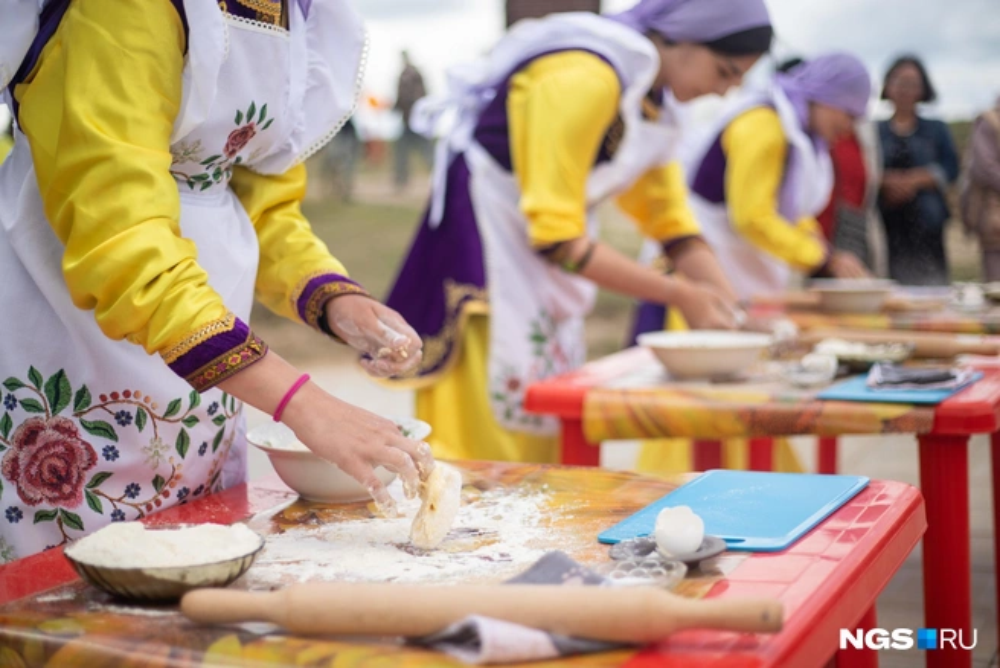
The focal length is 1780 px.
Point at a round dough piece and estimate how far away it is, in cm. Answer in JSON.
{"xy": [436, 507], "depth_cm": 160.2}
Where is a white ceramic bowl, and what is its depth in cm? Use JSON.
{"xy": [317, 468], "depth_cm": 174.4}
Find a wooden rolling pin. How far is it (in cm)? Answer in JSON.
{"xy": [487, 601], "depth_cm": 135.6}
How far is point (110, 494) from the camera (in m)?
1.737
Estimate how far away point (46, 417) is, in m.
1.719
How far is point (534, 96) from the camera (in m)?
2.601
